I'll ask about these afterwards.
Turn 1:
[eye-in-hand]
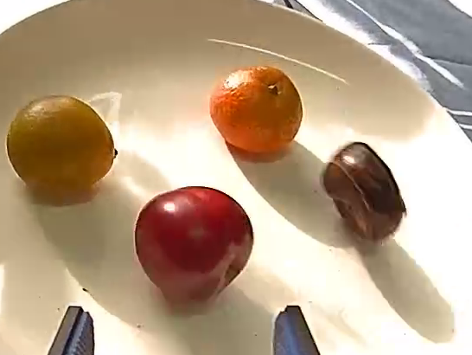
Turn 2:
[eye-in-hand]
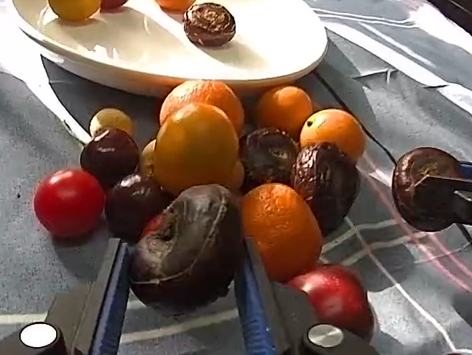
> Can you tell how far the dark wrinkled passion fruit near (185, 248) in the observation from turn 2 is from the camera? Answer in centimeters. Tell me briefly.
10.4 centimeters.
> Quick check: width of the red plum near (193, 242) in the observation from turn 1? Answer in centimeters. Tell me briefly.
It measures about 3.8 centimeters.
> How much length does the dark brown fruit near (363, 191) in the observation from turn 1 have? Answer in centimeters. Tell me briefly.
Estimated 4.2 centimeters.
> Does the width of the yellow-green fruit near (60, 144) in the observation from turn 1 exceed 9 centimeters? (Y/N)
N
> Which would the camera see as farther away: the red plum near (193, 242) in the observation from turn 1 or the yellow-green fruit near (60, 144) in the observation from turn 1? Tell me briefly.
The yellow-green fruit is the farther one.
